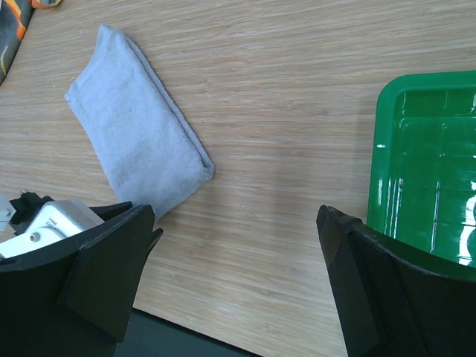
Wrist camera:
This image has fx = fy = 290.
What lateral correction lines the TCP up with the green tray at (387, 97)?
10.3 cm to the right
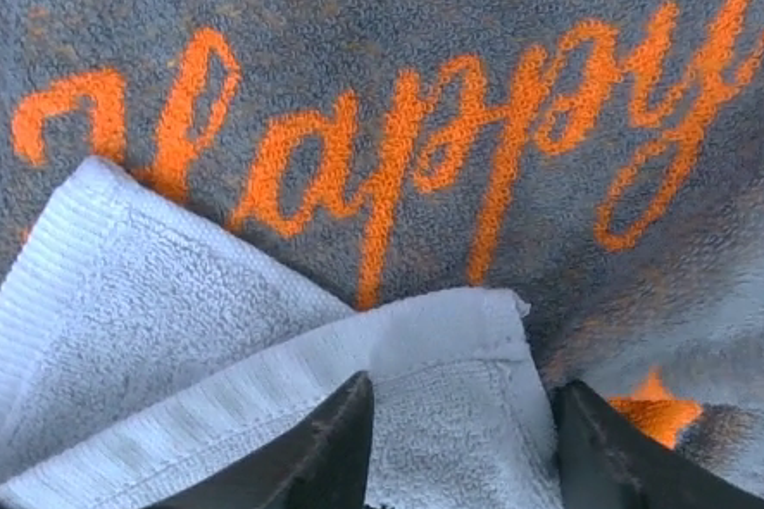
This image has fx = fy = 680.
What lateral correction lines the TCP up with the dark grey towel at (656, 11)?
3.7 cm to the right
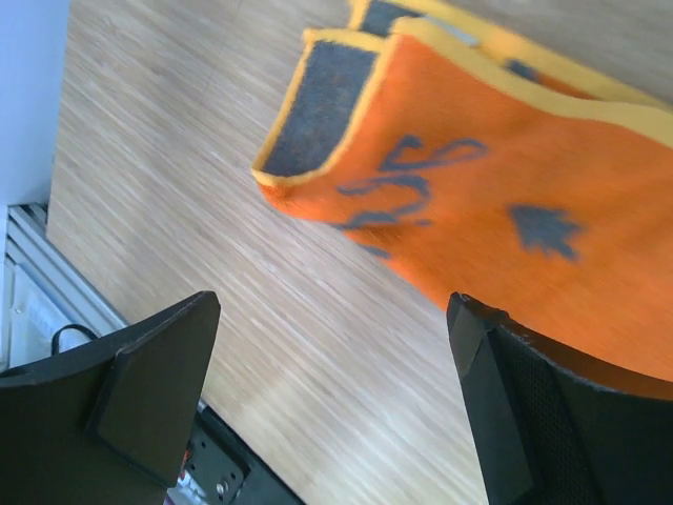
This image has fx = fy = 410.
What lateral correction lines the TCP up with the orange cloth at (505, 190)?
8.3 cm to the right
